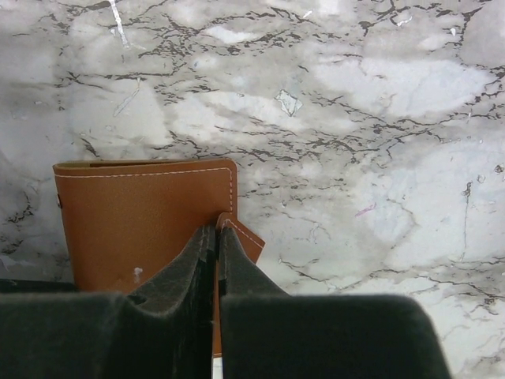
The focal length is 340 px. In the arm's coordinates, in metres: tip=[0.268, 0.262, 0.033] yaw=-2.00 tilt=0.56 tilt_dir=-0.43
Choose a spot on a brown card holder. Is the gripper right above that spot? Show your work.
Brown card holder: pixel (136, 204)
Spot straight below the gripper: (220, 218)
Offset right in the picture ~ -0.036 m
Offset up in the picture ~ 0.012 m
Picture right, in the arm's axes = (cos(yaw), sin(yaw)) = (cos(-2.00), sin(-2.00)) = (-0.416, -0.909)
Picture up, in the arm's axes = (-sin(yaw), cos(yaw)) = (0.909, -0.416)
Move = offset right * picture right + offset up * picture up = -0.036 * (-0.416, -0.909) + 0.012 * (0.909, -0.416) = (0.026, 0.028) m
Goal = tip + move = (0.268, 0.262) + (0.026, 0.028) = (0.294, 0.290) m
Length of the move = sqrt(0.026**2 + 0.028**2) = 0.038 m
Lined up (within 0.02 m)? 0.038 >= 0.02, so no
